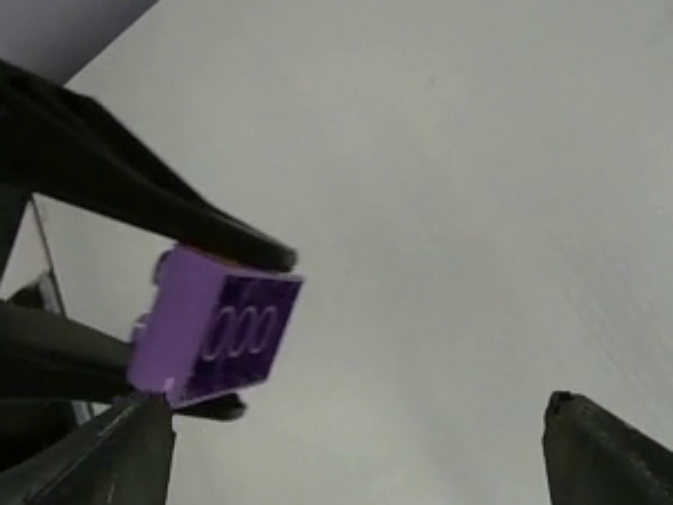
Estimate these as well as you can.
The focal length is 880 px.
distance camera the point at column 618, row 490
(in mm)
103

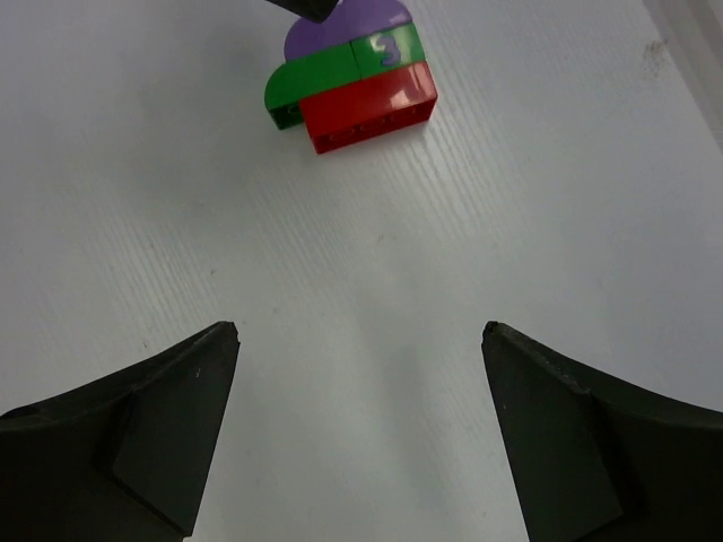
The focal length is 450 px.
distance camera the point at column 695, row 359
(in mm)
233

